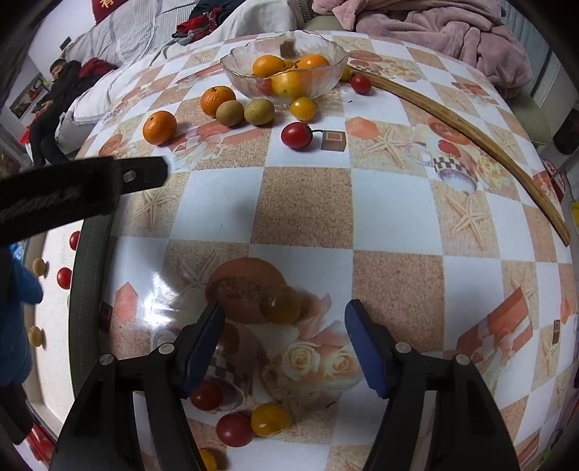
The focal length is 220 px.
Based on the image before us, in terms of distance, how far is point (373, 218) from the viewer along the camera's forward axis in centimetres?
13.9

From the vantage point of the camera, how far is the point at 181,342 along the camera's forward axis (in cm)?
7.6

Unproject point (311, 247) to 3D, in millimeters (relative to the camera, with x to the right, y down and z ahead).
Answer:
(17, 0, 138)

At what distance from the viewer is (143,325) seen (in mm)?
134

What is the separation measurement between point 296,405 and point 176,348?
0.08m

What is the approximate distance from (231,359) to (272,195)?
0.11m

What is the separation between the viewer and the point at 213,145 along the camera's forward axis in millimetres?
181

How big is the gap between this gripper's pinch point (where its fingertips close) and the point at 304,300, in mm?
12

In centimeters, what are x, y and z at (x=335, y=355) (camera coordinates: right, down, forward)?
(2.9, 6.2, 11.5)

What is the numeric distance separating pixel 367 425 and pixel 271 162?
0.20 meters

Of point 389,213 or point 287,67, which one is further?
point 287,67

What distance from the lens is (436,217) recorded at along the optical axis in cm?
13.3

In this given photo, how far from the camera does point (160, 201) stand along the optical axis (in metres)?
0.17

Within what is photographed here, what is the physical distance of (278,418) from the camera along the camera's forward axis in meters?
0.09

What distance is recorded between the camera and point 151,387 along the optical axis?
0.05 metres

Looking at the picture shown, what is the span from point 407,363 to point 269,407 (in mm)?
78

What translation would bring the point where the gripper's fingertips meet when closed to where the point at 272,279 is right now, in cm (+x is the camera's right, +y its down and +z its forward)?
(-0.8, -1.7, 0.5)

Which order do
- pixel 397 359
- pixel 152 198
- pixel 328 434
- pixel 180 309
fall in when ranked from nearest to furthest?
pixel 397 359, pixel 328 434, pixel 180 309, pixel 152 198

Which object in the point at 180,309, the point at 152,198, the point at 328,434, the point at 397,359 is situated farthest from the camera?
the point at 152,198

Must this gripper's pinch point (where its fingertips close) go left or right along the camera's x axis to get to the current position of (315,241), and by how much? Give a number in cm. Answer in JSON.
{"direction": "right", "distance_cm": 1.9}

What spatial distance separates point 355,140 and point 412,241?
0.10 metres

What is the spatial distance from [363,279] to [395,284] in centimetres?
2.1

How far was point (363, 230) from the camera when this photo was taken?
13.7 cm

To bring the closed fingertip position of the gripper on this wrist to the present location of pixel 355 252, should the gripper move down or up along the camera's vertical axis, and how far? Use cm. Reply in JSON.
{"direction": "up", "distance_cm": 3.3}

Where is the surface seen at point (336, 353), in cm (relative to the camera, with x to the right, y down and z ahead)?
(3.0, 6.1, 11.5)

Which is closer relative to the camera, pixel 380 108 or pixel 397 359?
pixel 397 359

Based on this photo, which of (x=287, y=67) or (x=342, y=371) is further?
(x=287, y=67)
